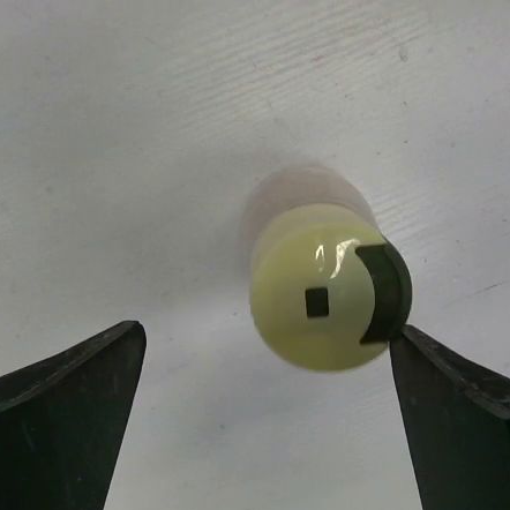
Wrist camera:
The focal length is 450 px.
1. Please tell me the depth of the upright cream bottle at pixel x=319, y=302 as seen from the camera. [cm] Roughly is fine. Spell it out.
fourteen centimetres
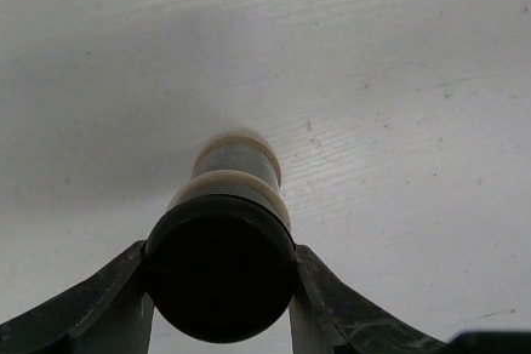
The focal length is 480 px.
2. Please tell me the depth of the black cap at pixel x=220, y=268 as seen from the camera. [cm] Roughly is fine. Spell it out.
twelve centimetres
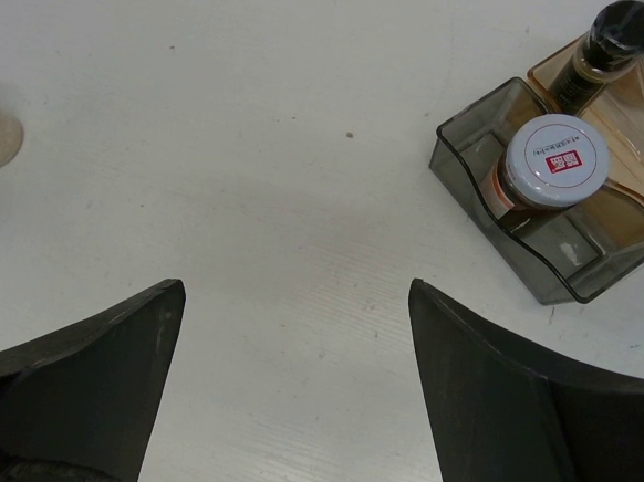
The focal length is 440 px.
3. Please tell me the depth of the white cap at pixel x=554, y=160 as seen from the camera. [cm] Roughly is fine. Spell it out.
twenty-seven centimetres
